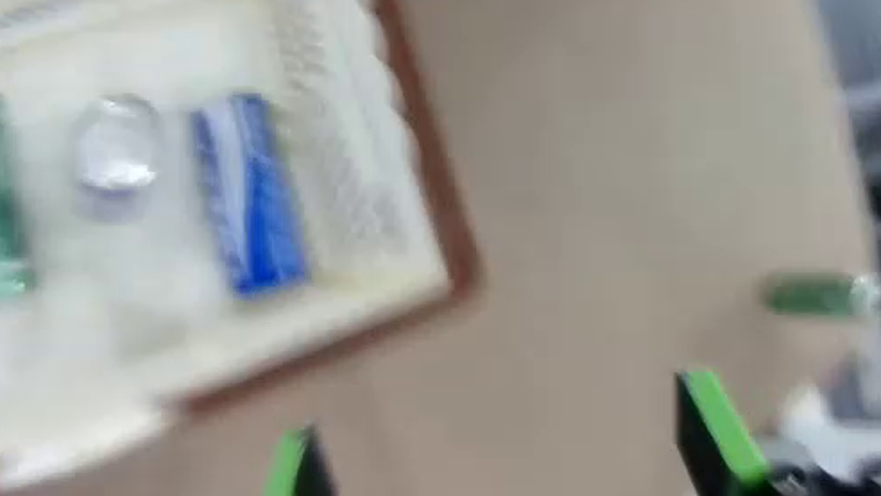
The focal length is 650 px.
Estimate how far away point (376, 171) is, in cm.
33.0
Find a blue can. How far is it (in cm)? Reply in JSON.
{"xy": [251, 208], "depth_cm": 39.7}
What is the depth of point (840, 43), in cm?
265.2
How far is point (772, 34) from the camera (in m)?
0.863
